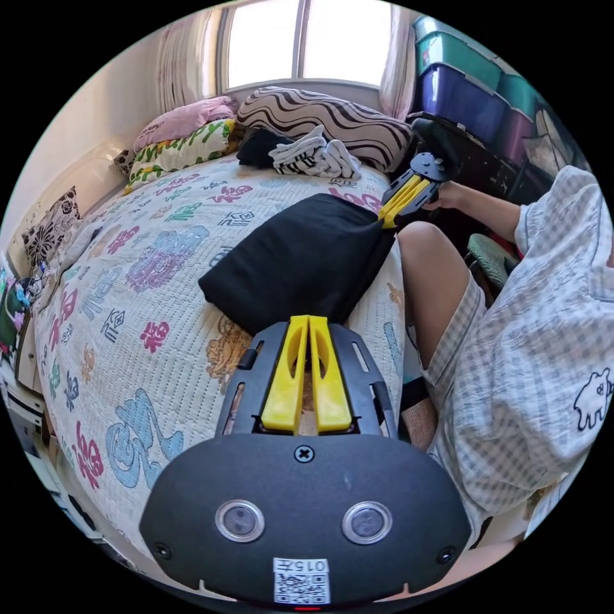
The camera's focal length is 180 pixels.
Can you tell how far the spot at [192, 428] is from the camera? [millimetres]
152

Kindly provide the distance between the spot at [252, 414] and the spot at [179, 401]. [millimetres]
180

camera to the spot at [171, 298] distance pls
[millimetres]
243

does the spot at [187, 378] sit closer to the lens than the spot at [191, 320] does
yes

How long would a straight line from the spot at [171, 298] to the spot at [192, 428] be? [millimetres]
202

